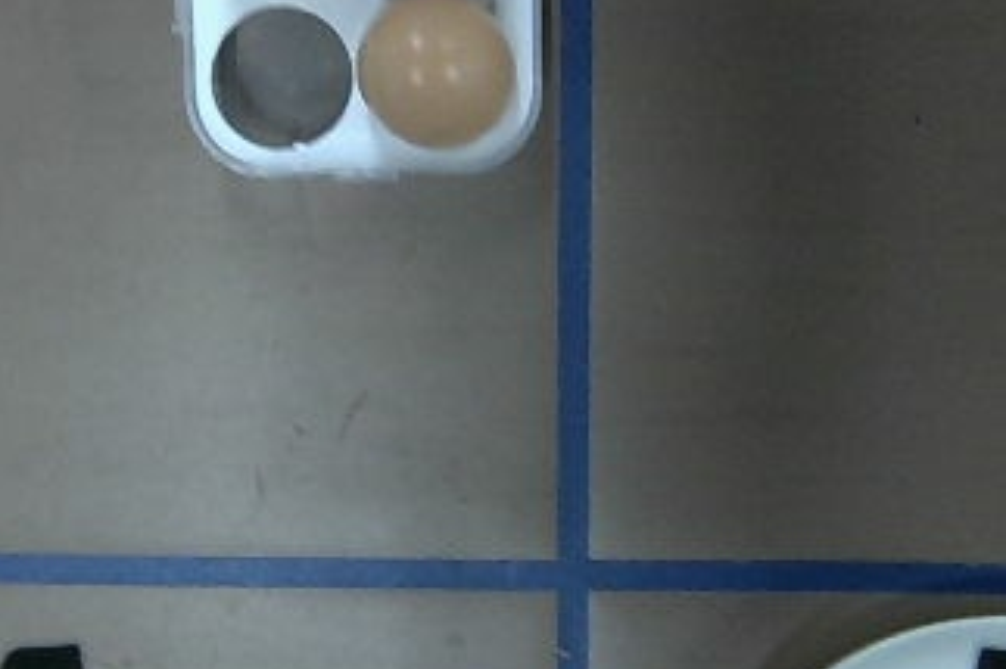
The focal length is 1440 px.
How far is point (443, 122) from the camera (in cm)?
38.6
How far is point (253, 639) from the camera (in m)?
0.455
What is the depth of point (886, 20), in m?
0.426
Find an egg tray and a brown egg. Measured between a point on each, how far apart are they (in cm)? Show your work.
Egg tray: pixel (247, 82), depth ≈ 41.5 cm
Brown egg: pixel (434, 51), depth ≈ 38.5 cm
Offset across the image ≈ 5.3 cm
Depth offset = 41.5 - 38.5 = 3.0 cm
Straight-line distance = √(offset across the image² + depth offset²) = √(5.3² + 3.0²) = 6.1 cm
